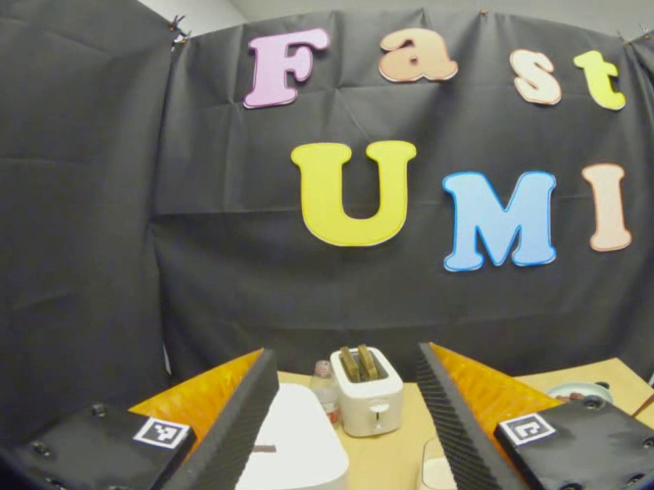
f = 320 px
- front-most of the white toaster @ (370, 393), pixel (433, 133): white toaster @ (370, 393)
- camera depth of pixel (353, 427) (mm): 510
- est. distance pixel (113, 145) to pixel (195, 231) (mm): 408
- farther from viewpoint the small bottle @ (325, 383) vs pixel (297, 4): pixel (297, 4)
- depth of pixel (293, 289) (mm): 830
